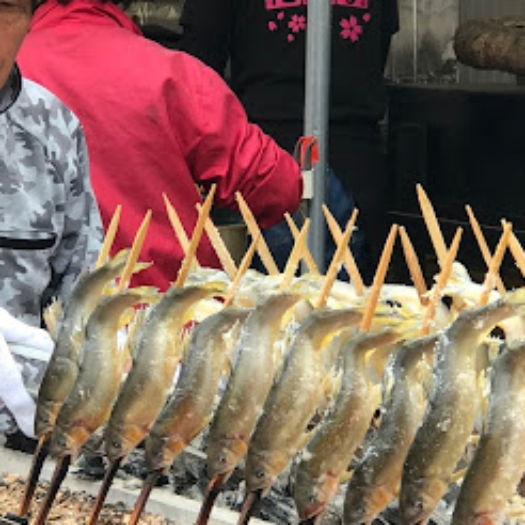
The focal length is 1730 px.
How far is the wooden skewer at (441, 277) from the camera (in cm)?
210.4
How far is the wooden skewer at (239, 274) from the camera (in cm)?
230.5
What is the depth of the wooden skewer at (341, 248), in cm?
234.4
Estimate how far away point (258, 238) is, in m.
2.330
